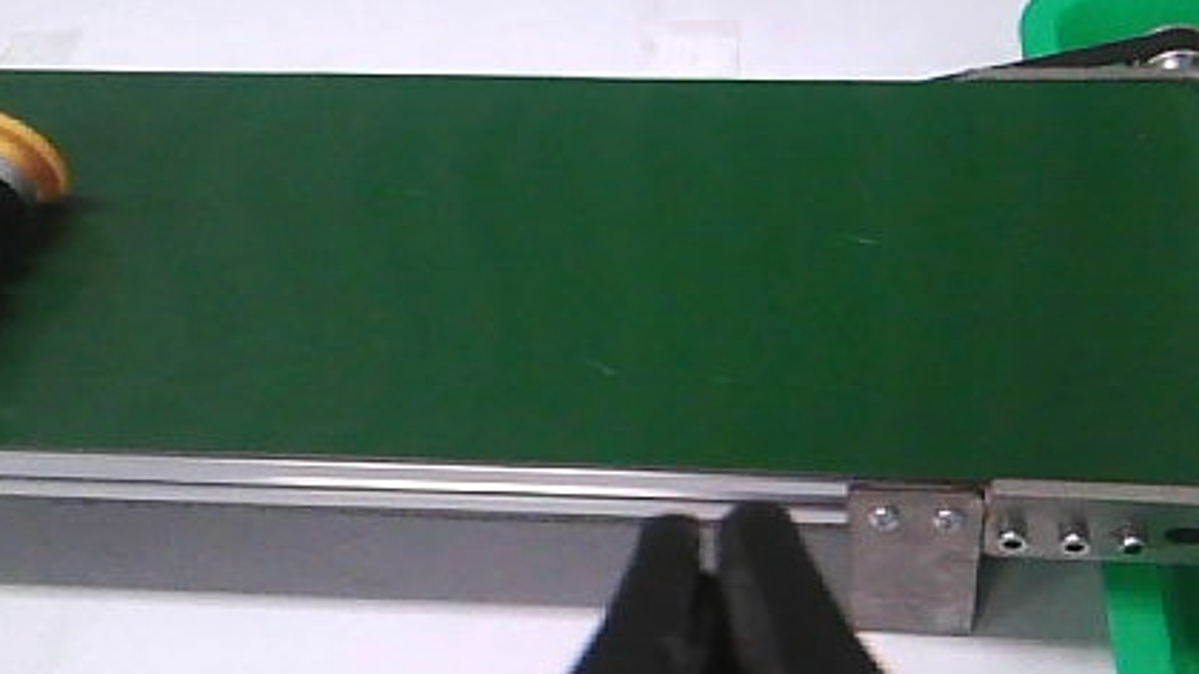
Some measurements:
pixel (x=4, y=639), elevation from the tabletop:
0.000 m.
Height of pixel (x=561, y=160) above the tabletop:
0.067 m.
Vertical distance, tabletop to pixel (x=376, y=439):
0.066 m.
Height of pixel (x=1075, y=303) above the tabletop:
0.066 m.
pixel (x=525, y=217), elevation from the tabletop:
0.067 m.
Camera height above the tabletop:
0.354 m.
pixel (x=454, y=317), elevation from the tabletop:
0.067 m.
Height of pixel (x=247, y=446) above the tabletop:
0.066 m.
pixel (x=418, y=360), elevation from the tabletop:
0.066 m.
